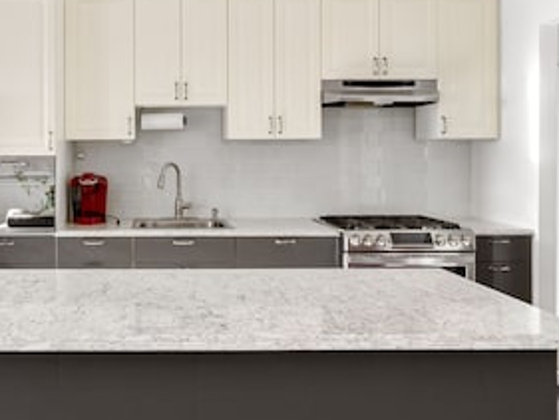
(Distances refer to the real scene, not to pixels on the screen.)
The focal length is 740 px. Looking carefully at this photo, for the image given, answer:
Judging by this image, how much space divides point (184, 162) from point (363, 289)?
2.83 metres

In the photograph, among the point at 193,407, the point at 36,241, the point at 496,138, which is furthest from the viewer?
the point at 496,138

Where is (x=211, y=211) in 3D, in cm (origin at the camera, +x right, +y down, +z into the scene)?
(-47, 1, 502)

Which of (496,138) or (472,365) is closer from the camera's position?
(472,365)

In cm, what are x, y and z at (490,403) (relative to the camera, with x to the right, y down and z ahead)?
(51, 48, 198)

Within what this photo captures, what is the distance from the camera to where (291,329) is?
70.4 inches

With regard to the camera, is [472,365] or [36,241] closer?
[472,365]

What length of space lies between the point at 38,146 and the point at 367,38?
2134 millimetres

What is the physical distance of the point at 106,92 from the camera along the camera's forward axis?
4.47m

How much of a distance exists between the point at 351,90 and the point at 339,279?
2365mm

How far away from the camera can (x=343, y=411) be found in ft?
6.35

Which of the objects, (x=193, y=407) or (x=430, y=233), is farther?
(x=430, y=233)

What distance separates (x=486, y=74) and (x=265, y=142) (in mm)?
1439

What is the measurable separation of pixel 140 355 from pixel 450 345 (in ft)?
2.44

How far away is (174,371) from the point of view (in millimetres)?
1877

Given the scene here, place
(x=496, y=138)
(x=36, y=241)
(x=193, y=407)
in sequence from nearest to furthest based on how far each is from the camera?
1. (x=193, y=407)
2. (x=36, y=241)
3. (x=496, y=138)

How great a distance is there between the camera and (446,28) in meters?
4.84

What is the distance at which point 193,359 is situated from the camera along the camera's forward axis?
1.88m

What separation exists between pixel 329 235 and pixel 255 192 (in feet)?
2.93

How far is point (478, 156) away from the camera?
526cm

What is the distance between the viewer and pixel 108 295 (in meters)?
2.15

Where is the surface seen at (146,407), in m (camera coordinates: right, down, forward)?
(-0.34, 0.50, 1.86)

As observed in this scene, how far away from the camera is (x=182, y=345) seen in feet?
5.46
